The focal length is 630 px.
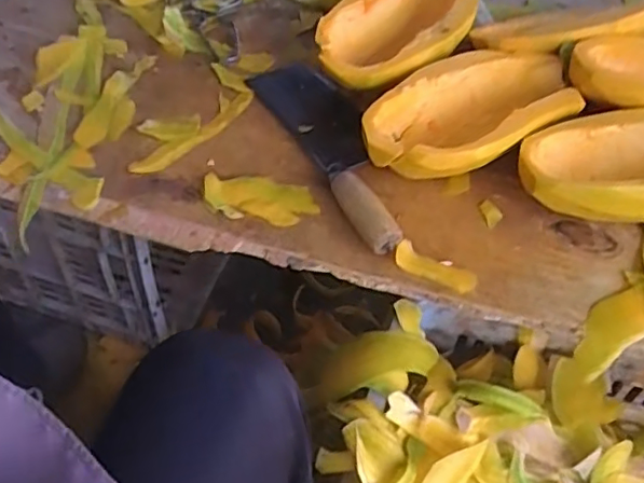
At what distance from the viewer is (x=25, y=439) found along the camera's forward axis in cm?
36.9

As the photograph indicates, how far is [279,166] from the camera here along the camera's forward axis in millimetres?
583

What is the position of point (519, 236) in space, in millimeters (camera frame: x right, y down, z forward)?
(175, -4, 562)

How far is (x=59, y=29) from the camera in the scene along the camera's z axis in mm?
695

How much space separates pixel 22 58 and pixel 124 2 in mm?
138

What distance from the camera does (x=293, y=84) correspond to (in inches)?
26.10

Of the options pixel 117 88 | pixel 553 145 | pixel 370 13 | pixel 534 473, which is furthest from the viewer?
pixel 370 13

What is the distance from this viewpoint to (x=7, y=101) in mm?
624

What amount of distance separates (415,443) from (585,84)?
0.37 meters

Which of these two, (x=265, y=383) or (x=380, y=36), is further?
(x=380, y=36)

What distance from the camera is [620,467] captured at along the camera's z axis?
50.8 centimetres

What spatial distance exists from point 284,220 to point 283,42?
10.80 inches

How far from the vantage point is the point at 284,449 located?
0.38 meters

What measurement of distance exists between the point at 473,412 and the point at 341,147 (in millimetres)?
264

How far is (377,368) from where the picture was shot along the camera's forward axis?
52.5 cm

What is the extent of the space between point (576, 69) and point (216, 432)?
1.632 ft

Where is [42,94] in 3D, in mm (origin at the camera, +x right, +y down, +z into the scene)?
(-278, -147, 632)

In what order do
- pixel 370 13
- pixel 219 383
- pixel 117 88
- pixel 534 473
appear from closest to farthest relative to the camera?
pixel 219 383 < pixel 534 473 < pixel 117 88 < pixel 370 13

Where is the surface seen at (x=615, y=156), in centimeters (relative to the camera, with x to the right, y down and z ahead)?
(27.2, -7.9, 58.9)

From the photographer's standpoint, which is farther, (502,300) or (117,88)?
(117,88)

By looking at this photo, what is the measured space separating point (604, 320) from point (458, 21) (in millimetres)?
345

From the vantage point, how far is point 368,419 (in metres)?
0.49

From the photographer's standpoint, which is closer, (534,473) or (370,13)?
(534,473)
